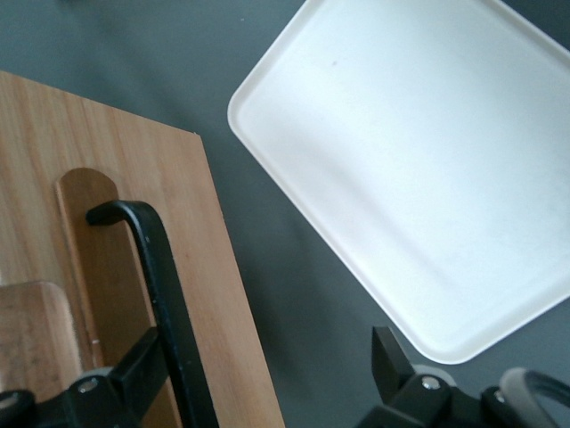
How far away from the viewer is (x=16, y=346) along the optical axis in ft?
0.49

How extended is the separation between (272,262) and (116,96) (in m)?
0.35

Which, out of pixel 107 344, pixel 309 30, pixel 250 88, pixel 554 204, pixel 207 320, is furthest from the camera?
pixel 250 88

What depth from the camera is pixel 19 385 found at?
144 mm

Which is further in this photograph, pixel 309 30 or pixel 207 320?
pixel 309 30

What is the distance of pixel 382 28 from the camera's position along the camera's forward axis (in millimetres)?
353

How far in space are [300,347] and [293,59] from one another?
1.103 feet

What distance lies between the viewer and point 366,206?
368 mm

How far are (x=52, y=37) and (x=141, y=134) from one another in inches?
20.08

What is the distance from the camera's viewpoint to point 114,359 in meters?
0.15

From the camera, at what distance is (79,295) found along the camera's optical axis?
0.488 ft

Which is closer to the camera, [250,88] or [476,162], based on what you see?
[476,162]

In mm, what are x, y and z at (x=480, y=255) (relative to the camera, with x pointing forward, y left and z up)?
(326, -183, -39)

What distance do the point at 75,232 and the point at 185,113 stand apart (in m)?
0.34

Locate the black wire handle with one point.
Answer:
[166, 294]

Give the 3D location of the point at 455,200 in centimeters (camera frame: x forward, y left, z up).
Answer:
(33.3, -16.3, 1.4)

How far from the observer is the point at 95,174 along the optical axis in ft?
0.58

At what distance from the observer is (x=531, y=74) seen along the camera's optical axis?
0.998ft
